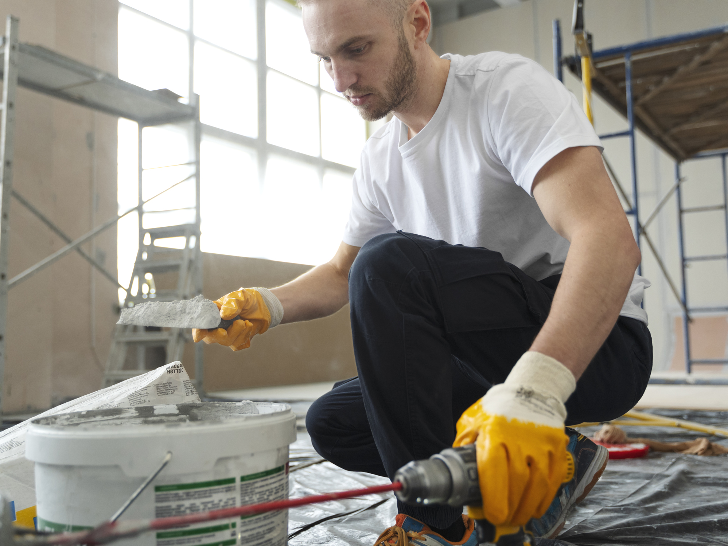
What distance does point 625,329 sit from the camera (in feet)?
3.71

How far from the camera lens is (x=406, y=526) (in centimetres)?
95

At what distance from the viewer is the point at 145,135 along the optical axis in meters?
4.55

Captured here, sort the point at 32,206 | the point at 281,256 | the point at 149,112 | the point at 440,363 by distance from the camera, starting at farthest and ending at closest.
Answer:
1. the point at 281,256
2. the point at 149,112
3. the point at 32,206
4. the point at 440,363

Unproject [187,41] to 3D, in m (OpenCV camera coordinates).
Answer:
(-1.36, -1.78, 4.98)

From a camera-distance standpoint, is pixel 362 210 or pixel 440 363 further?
pixel 362 210

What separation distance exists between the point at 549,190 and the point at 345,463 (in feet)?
2.09

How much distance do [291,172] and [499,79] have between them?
4901mm

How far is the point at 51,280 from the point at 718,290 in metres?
5.79

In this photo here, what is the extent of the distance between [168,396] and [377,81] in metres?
0.68

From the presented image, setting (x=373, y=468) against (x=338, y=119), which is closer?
(x=373, y=468)

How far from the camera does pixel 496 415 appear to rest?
688mm

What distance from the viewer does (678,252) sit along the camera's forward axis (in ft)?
21.5

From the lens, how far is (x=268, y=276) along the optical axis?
542cm

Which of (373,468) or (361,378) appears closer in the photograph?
(361,378)

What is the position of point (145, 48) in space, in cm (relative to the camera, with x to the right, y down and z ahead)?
(-157, -161, 465)

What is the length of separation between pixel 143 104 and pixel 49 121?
21.7 inches

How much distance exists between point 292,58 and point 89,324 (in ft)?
10.7

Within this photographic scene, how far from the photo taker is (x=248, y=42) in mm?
5599

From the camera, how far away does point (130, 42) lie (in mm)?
4546

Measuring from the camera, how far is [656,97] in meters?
3.89

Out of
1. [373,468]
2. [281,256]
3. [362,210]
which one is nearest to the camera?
[373,468]

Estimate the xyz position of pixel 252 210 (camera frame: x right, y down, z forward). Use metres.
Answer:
(-0.94, -0.53, 5.46)
